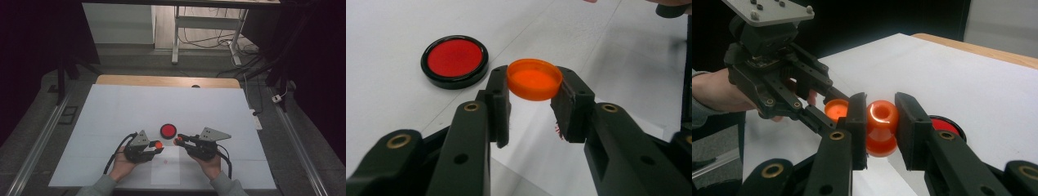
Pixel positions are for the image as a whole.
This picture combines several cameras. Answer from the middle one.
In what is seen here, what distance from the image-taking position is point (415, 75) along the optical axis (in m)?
0.182

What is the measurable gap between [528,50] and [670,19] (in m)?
0.253

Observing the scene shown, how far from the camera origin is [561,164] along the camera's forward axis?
14.3 cm

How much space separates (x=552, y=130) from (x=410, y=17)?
0.768ft

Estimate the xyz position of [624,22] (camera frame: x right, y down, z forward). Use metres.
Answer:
(0.163, -0.115, 0.267)

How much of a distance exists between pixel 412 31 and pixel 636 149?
0.257 metres

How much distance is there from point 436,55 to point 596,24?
22.4cm

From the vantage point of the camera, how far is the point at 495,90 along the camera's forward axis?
8.1 cm

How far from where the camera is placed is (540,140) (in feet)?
0.503

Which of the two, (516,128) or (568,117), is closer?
(568,117)

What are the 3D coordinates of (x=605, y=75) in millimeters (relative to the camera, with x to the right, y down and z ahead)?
(101, -25, 202)

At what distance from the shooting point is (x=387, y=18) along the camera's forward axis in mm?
231

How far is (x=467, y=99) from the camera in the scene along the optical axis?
171 mm

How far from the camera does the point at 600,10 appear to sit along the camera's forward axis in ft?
0.924

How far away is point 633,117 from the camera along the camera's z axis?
0.173 m

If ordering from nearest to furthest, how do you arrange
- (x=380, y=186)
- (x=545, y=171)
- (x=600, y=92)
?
(x=380, y=186) < (x=545, y=171) < (x=600, y=92)

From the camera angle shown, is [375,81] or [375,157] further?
[375,81]
